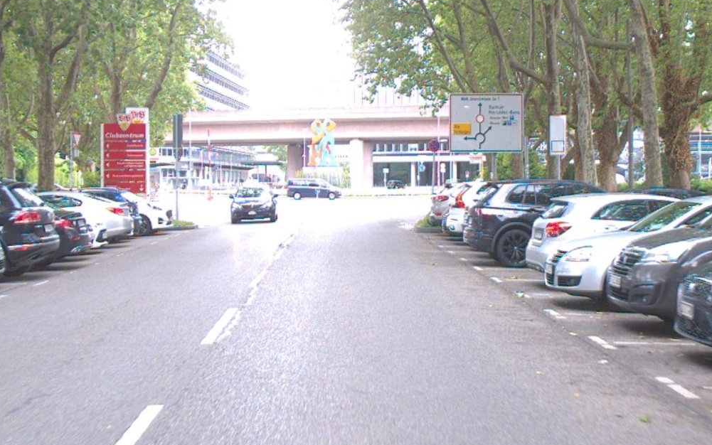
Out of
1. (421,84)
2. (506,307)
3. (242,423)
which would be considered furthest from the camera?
(421,84)

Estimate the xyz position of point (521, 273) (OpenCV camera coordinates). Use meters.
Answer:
(2.92, 0.85, 20.25)

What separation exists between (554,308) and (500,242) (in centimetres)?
776

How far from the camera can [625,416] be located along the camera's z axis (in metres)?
7.80

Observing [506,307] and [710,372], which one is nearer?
[710,372]

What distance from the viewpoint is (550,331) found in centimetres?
1222

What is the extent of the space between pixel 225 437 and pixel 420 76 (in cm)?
5185

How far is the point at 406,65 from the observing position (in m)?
56.2

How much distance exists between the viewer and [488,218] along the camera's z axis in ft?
72.1

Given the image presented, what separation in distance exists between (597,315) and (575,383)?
185 inches

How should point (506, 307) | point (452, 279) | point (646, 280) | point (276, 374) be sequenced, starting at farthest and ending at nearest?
point (452, 279) > point (506, 307) > point (646, 280) > point (276, 374)

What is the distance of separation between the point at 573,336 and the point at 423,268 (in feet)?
31.8

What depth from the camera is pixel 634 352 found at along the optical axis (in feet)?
35.0

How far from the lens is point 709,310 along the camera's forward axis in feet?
32.6

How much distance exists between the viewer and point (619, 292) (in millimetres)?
12838

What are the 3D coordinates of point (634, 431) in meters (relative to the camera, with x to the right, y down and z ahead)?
(1.78, 1.27, 7.36)

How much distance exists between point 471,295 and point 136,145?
3036 centimetres

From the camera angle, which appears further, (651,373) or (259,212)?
(259,212)

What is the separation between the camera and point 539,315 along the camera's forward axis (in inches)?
537

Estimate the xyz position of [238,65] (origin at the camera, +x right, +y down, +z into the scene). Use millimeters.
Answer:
(-5869, -7477, 57299)

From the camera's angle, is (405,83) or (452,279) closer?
(452,279)

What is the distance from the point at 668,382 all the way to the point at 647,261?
3.08 m

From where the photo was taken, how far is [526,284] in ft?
58.8
